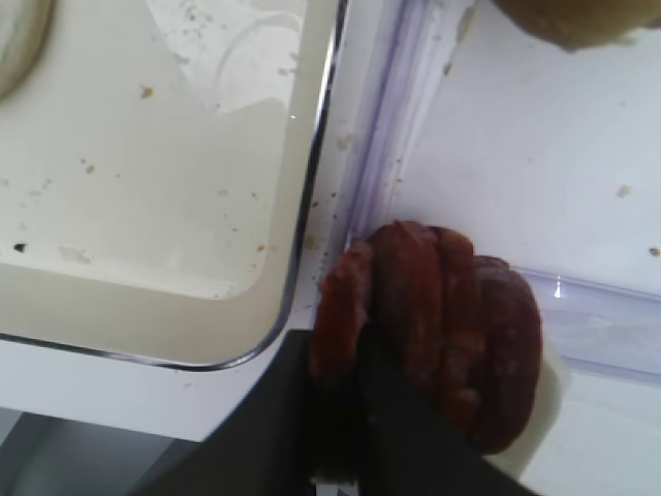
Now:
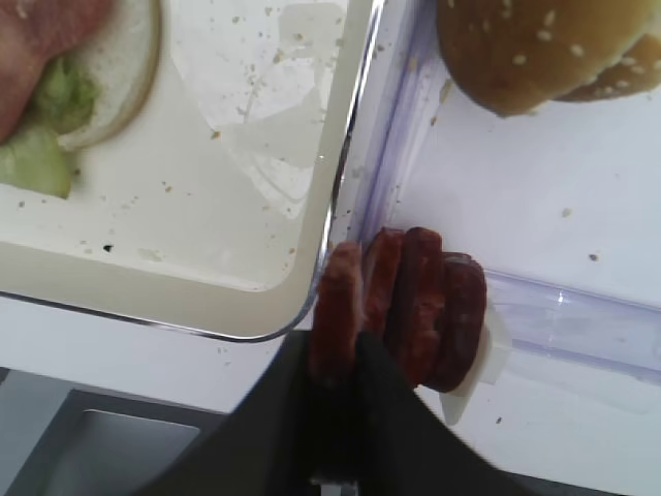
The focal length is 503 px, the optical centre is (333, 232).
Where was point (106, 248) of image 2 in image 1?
[18, 248]
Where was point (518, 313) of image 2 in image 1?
[555, 321]
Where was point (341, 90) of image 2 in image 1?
[318, 25]
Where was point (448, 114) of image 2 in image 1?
[470, 56]
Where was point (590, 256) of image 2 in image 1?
[650, 250]
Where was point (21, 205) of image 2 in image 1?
out of view
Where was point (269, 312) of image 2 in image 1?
[231, 328]
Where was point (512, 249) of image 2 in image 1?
[550, 241]
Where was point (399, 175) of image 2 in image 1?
[400, 145]
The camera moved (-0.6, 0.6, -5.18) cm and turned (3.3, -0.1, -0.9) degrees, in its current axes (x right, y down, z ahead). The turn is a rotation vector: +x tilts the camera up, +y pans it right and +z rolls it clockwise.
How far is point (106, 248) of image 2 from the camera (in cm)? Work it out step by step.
In image 1: (18, 248)
Lens distortion: small
Without the rotation = (18, 248) rotated by (-3.3, 0.1, 0.9) degrees = (18, 272)
Shift in x = 18 - 106 = -88 px
Pixels from centre = 18 - 333 = -315 px
Depth = (focal length * move right - pixels from centre * move ahead) / shift = (503 * (-0.6) - (-315) * (-5.18)) / (-88) = (-301.8 - 1631.7) / (-88) = -1933.5 / (-88) = 22.0 cm
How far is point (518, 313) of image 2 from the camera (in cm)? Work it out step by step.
In image 1: (555, 321)
Lens distortion: small
Without the rotation = (555, 321) rotated by (-3.3, 0.1, 0.9) degrees = (557, 355)
Shift in y = 355 - 313 = 42 px
Pixels from centre = 355 - 232 = 123 px
Depth = (focal length * move down - pixels from centre * move ahead) / shift = (503 * 0.6 - 123 * (-5.18)) / 42 = (301.8 - (-637.14)) / 42 = 938.94 / 42 = 22.4 cm
